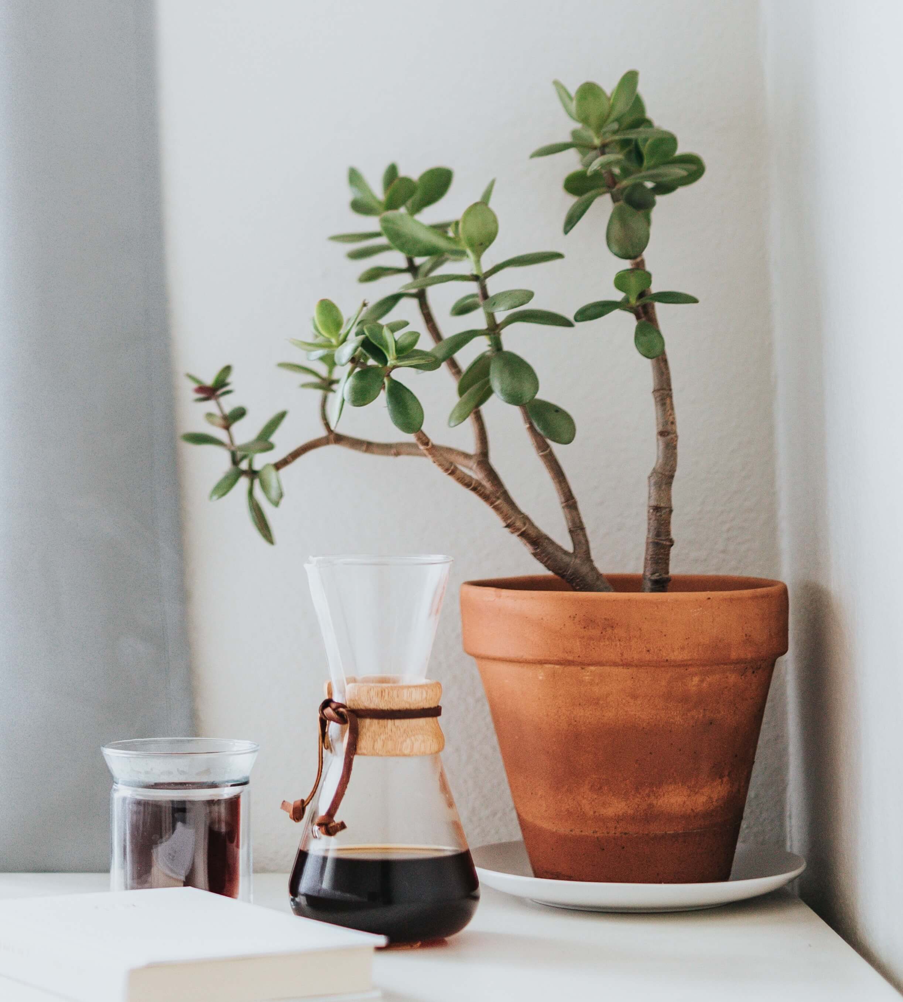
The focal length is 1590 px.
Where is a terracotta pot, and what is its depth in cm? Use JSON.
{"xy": [626, 715], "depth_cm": 94.2}
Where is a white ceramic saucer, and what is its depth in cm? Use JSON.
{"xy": [635, 896], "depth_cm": 93.4}
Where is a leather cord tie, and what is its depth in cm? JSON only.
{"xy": [348, 759], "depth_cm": 90.0}
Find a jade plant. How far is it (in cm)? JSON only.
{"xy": [499, 311], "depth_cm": 98.3}
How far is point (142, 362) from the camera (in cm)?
112.9
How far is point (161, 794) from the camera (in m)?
0.919
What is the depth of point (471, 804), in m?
1.125
